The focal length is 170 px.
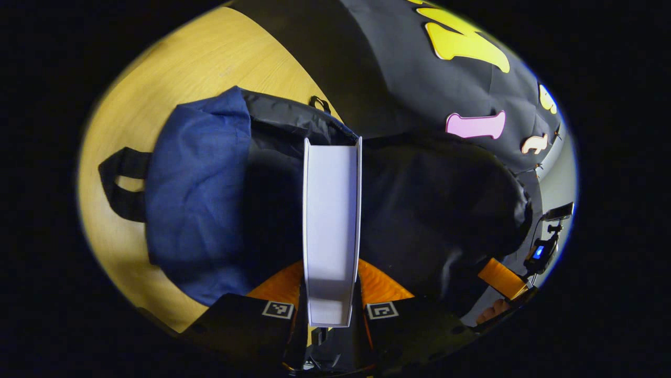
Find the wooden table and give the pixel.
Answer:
[179,58]

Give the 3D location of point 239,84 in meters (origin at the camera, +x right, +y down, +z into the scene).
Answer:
(-0.122, -0.153, 0.150)

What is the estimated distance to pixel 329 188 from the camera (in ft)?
0.349

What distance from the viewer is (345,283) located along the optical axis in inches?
4.04

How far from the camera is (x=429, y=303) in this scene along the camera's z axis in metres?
0.059

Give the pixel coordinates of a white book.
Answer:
(332, 226)

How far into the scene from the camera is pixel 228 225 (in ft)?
0.420

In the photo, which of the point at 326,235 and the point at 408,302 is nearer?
the point at 408,302

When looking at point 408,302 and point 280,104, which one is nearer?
point 408,302

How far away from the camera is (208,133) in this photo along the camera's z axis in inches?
4.19

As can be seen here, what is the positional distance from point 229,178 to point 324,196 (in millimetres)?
98

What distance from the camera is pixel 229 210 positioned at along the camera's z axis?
0.132 metres

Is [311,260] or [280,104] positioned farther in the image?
[280,104]

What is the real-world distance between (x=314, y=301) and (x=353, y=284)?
0.037 m

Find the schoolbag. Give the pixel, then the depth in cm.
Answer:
(199, 189), 10.6 cm

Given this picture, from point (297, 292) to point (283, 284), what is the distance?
0.042ft

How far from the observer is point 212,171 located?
116 millimetres

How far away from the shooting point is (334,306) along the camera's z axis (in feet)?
0.339

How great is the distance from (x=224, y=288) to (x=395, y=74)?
51.4 cm

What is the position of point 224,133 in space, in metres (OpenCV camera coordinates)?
(-0.101, -0.059, 0.123)
